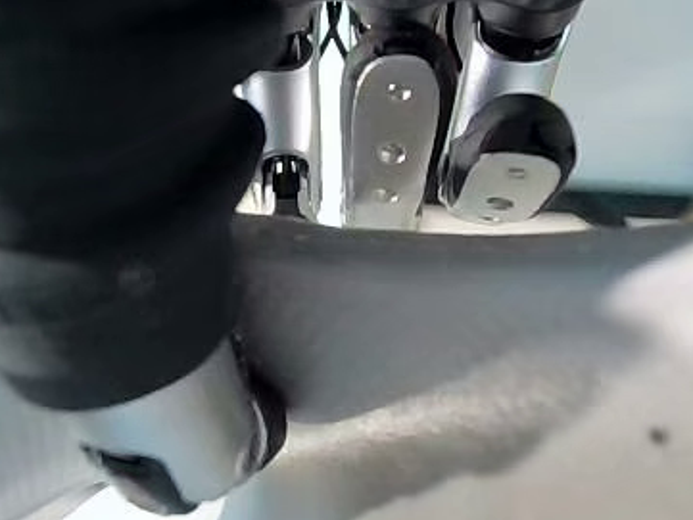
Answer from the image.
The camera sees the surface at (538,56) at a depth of 10.4 cm.
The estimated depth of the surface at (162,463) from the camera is 7.4 cm.
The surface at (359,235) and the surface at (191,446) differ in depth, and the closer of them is the surface at (191,446).
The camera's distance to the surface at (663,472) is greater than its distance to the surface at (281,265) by 2.7 cm.
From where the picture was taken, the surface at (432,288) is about 10.8 cm away.
